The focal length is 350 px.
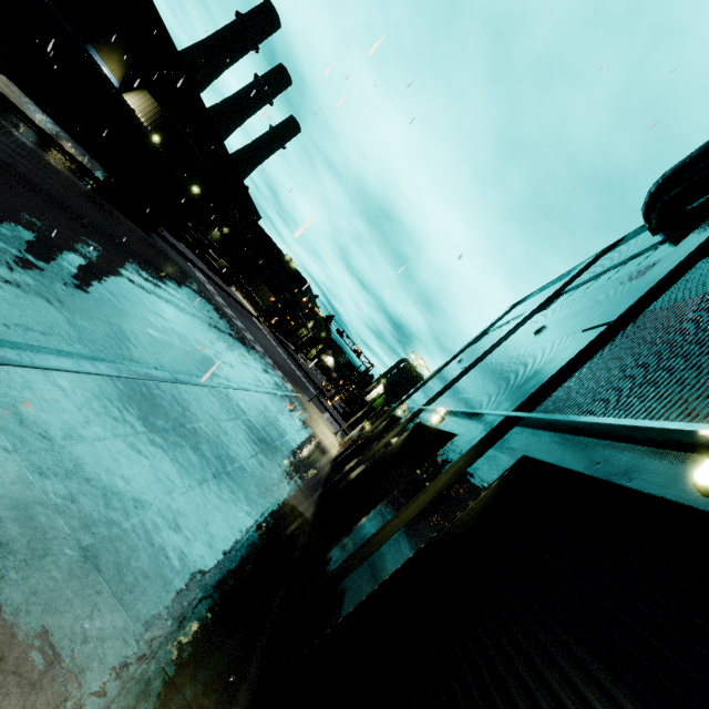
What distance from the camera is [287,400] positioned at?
2188 centimetres

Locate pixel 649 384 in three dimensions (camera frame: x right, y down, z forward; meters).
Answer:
(3.39, 0.35, 4.07)

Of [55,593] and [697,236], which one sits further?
[697,236]

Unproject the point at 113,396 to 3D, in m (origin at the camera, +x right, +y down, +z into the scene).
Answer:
(-4.09, 0.71, 6.02)

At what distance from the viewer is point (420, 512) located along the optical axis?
223 inches

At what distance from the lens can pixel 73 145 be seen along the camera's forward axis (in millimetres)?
20750

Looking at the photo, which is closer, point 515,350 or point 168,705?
point 168,705

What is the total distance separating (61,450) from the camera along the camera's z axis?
4.27 meters

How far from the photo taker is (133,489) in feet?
15.9

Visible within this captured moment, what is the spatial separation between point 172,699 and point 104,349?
642 cm

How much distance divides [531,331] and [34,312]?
1293cm

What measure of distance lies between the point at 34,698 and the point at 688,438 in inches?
203

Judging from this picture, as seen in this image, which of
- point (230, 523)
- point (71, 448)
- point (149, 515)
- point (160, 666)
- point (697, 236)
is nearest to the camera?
point (160, 666)

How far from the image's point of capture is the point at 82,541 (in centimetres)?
367

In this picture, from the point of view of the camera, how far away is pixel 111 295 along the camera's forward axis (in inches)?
393

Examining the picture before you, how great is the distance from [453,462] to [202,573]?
4.03 meters

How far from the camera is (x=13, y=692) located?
8.01 feet

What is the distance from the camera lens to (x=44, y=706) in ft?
8.30

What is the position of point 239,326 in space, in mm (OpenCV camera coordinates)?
(-9744, -2401, 30125)

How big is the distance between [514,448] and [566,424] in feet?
3.57

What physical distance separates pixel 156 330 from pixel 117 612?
924 cm

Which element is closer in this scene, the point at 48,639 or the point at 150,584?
the point at 48,639

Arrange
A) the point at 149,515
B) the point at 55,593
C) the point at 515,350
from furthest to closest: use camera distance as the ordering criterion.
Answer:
the point at 515,350 > the point at 149,515 > the point at 55,593
